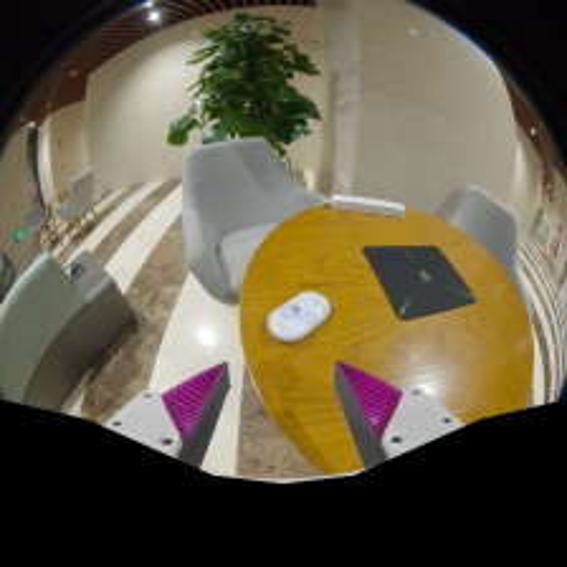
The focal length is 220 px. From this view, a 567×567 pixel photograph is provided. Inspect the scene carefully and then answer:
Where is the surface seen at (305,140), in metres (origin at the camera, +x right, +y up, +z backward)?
(0.327, 2.206, -2.917)

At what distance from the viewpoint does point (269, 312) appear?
0.34 metres

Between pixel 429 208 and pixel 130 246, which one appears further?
pixel 130 246

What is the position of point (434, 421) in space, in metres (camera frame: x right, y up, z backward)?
(0.066, -0.061, -0.064)

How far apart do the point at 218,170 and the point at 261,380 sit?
3.265 ft

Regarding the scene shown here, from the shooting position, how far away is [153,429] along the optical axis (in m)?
0.07

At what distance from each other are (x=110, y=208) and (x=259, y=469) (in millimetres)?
3996

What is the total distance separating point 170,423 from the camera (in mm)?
73

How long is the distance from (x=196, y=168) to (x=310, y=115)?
75.4cm

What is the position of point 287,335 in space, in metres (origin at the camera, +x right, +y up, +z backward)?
(0.005, -0.071, -0.296)

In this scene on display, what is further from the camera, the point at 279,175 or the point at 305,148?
the point at 305,148

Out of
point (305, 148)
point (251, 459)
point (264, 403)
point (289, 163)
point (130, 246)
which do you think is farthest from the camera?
point (305, 148)

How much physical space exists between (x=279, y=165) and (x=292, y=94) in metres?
0.53

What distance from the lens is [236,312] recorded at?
4.307 feet

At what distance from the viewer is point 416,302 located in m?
0.35

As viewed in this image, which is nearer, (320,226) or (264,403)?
(264,403)

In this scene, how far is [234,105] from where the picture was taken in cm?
112.1

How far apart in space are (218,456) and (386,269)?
97.9 cm

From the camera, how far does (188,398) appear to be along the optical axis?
102 millimetres

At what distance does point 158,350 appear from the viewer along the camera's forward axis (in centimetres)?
107.5

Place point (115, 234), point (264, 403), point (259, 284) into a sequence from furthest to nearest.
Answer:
point (115, 234) > point (259, 284) > point (264, 403)

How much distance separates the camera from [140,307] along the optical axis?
4.236 feet

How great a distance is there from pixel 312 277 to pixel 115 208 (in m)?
3.73
